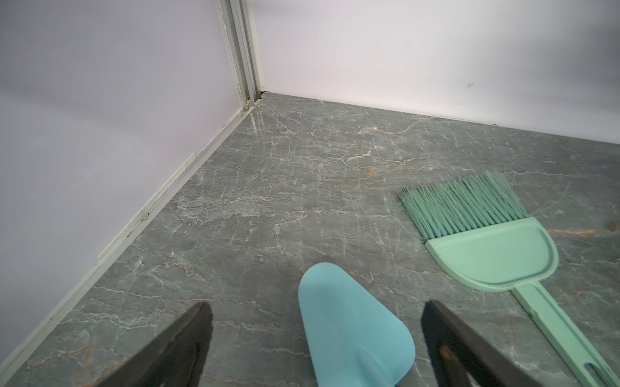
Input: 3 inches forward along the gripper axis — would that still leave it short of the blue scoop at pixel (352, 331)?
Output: no
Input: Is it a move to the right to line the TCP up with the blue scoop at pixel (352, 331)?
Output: yes
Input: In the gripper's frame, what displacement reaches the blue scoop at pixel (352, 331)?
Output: 1.1 inches to the right; 2.7 inches down; 1.4 inches forward
